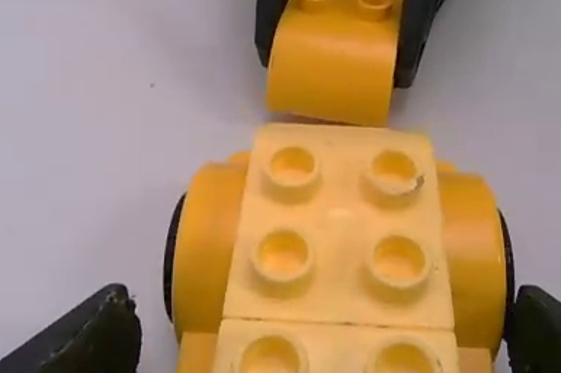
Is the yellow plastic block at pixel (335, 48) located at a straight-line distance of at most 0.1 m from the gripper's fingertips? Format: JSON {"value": true}
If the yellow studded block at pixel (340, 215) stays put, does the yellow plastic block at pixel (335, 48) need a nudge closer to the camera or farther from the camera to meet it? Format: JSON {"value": "closer"}
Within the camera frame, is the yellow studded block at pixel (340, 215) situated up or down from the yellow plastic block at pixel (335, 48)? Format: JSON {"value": "down"}
